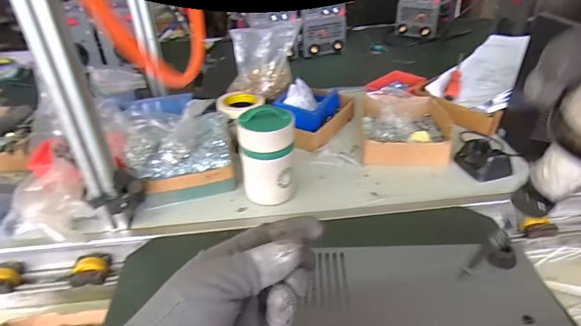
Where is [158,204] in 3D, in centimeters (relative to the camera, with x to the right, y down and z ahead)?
(-23.8, 7.5, 70.2)

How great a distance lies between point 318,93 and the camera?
0.979m

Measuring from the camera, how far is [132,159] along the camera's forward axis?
0.698m

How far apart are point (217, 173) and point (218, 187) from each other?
0.091 ft

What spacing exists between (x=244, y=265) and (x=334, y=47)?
1.264 meters

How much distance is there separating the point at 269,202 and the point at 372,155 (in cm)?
24.1

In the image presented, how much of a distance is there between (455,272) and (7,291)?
675mm

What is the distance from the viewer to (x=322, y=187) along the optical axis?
753 millimetres

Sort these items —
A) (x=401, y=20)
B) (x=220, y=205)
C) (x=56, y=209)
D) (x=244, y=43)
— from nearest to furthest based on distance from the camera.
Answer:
(x=56, y=209)
(x=220, y=205)
(x=244, y=43)
(x=401, y=20)

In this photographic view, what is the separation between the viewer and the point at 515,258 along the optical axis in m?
0.349

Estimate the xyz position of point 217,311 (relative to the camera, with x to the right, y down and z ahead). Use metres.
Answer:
(-0.039, 0.078, 0.206)

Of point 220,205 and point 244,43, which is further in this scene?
point 244,43

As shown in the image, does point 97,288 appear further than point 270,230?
Yes

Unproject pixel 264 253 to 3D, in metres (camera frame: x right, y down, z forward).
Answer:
(-0.016, 0.053, 0.229)

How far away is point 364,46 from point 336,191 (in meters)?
1.022

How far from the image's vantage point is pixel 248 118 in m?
0.644

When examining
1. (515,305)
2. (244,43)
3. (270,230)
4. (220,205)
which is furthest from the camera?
(244,43)

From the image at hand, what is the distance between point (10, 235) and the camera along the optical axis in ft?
2.223

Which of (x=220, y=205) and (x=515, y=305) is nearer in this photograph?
(x=515, y=305)

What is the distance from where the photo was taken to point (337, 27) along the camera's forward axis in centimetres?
136.7

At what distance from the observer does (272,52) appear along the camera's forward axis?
3.063 ft

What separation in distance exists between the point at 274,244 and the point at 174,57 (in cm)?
165.1

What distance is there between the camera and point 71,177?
0.627 metres
